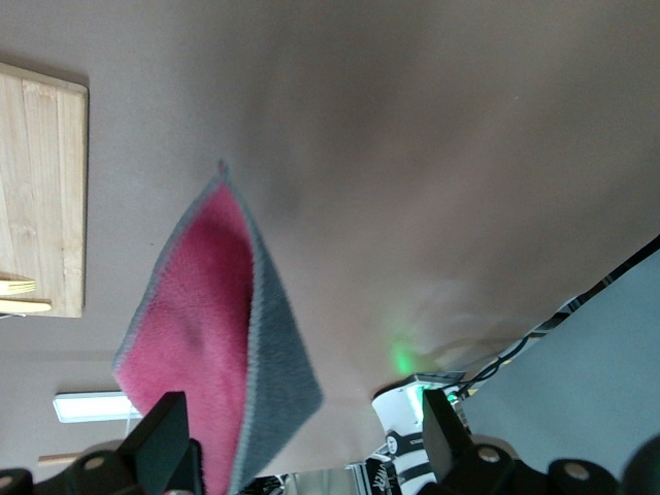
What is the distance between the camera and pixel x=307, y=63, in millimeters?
~354 millimeters
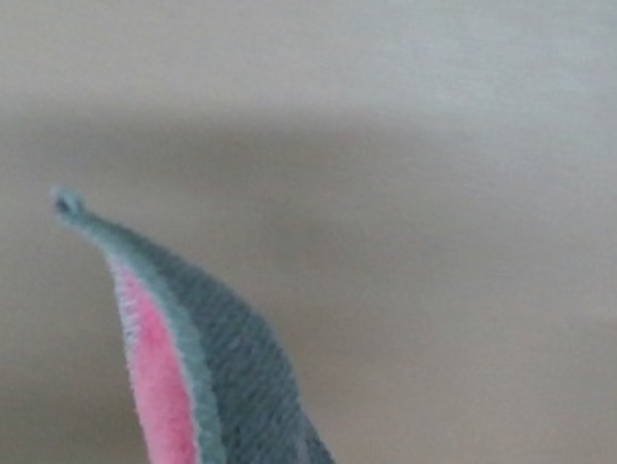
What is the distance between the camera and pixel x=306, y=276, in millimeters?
~393 millimeters
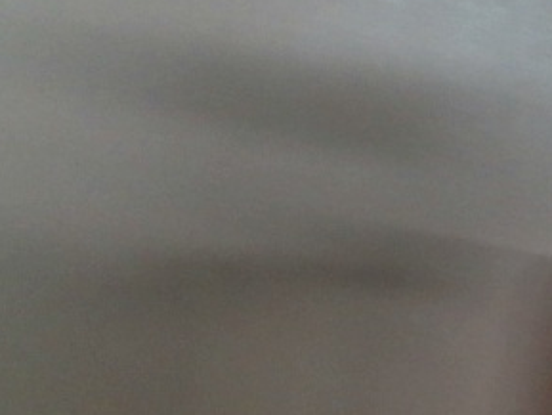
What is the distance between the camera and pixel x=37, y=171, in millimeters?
~416 millimeters
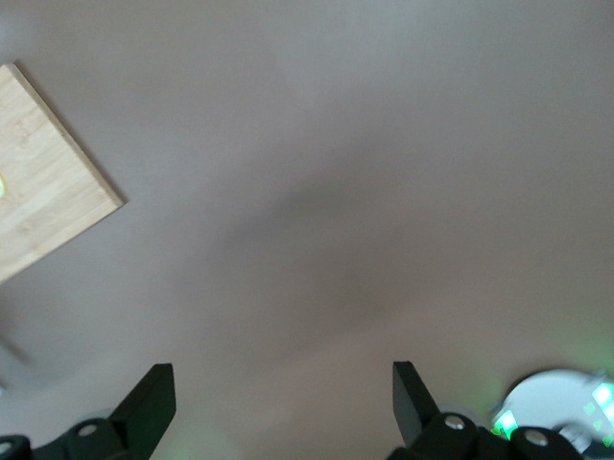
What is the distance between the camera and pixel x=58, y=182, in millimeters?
~567 millimeters
